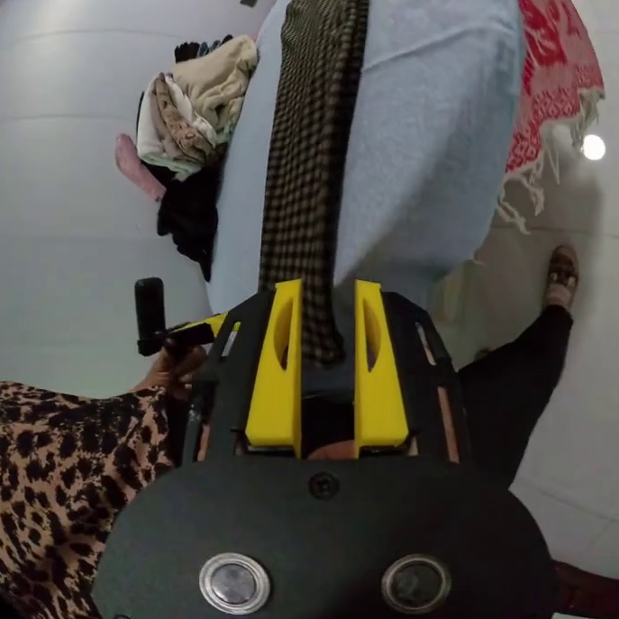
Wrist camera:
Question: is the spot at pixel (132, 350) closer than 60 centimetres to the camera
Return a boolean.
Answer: False

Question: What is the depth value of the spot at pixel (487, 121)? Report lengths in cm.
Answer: I'd say 13.5 centimetres.

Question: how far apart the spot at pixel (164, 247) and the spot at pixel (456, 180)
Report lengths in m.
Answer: I get 1.686 metres.

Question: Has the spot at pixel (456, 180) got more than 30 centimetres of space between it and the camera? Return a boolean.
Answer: False

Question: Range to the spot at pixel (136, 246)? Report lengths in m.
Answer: I'd estimate 1.369 metres.

